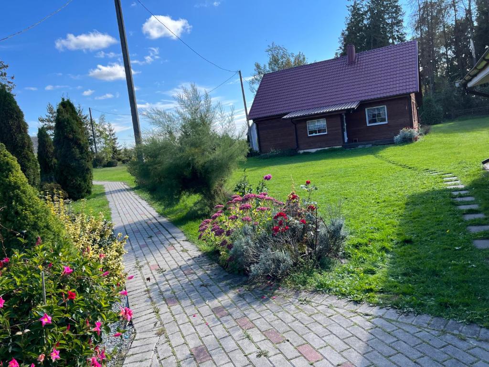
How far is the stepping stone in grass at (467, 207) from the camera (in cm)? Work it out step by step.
Opposite edges: (457, 207), (478, 206)
True span ≈ 37.1 cm
Span in pixels = √((478 − 457)² + (207 − 206)²) = 21 px
Focal length ≈ 340 px
Depth = focal length × true span / span in pixels = 340 × 37.1 / 21 = 600.7 cm
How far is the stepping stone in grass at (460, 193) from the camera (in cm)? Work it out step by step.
Opposite edges: (451, 193), (468, 191)
True span ≈ 34.8 cm
Span in pixels = √((468 − 451)² + (193 − 191)²) = 17 px
Depth = focal length × true span / span in pixels = 340 × 34.8 / 17 = 696.0 cm
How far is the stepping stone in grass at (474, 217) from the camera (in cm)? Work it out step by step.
Opposite edges: (463, 217), (484, 215)
True span ≈ 34.0 cm
Span in pixels = √((484 − 463)² + (217 − 215)²) = 21 px
Depth = focal length × true span / span in pixels = 340 × 34.0 / 21 = 550.5 cm
